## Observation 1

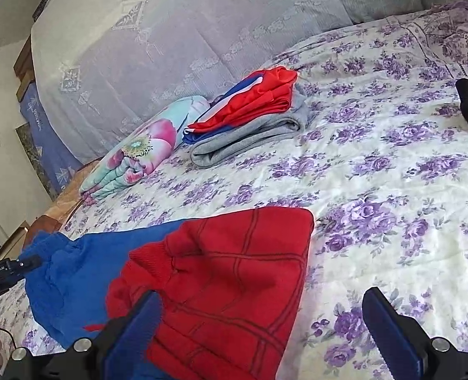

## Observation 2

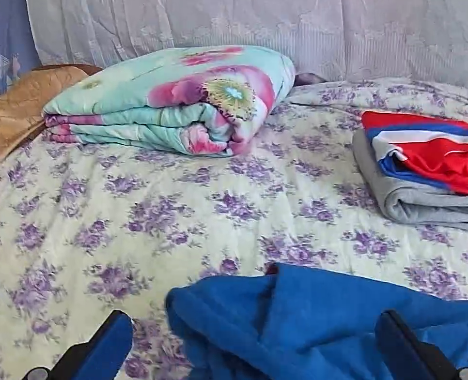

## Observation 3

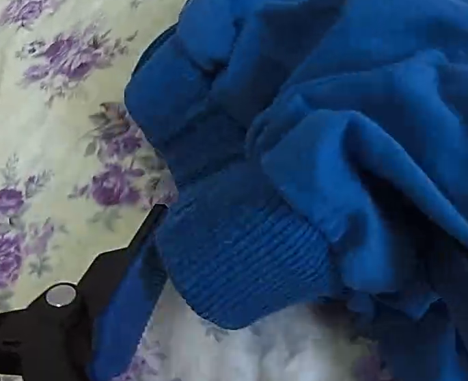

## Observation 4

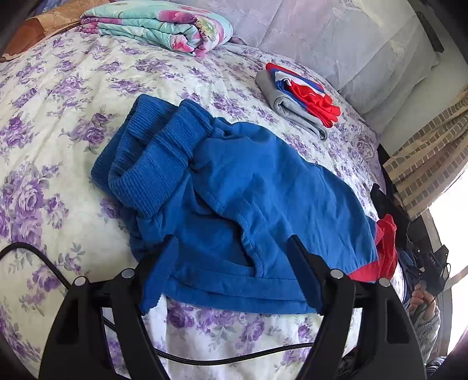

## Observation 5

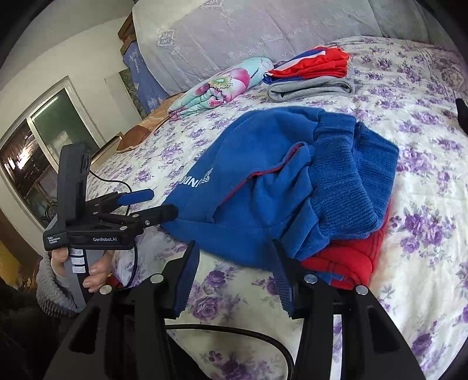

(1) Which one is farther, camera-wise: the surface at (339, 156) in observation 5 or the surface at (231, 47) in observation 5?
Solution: Probably the surface at (231, 47) in observation 5.
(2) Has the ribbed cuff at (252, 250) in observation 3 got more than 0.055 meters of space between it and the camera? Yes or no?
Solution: yes
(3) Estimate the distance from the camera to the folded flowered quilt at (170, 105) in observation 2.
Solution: Roughly 0.437 meters.
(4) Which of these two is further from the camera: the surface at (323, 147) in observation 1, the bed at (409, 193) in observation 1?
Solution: The surface at (323, 147) in observation 1 is the farther one.
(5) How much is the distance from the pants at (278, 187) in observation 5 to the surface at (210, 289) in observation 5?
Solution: Straight line: 0.091 meters.
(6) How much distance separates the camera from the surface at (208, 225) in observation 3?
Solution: 0.094 meters.
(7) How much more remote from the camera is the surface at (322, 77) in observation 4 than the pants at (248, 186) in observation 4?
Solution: It's 0.498 meters deeper.
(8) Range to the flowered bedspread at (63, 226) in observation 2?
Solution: Its depth is about 0.298 meters.
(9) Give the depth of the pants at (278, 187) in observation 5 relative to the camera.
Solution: Approximately 0.128 meters.
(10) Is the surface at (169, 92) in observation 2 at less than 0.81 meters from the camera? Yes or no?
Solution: yes
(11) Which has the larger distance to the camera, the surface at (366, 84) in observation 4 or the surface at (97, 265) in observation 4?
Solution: the surface at (366, 84) in observation 4
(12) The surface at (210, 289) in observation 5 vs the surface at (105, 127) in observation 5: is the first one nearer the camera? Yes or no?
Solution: yes
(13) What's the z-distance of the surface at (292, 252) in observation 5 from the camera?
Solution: I'd estimate 0.105 meters.
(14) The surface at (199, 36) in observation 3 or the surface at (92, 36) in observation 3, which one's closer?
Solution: The surface at (199, 36) in observation 3 is closer to the camera.
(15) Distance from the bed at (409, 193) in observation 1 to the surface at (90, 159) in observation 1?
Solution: Estimated: 1.471 meters.
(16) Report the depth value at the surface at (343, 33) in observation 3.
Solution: Roughly 0.108 meters from the viewpoint.
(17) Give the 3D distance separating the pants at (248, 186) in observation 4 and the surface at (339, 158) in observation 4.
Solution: I'd say 0.457 meters.
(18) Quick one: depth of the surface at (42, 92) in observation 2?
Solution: It's 0.604 meters away.
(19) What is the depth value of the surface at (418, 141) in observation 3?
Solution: Looks like 0.088 meters.
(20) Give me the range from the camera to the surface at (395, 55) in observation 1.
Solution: Depth: 0.468 meters.
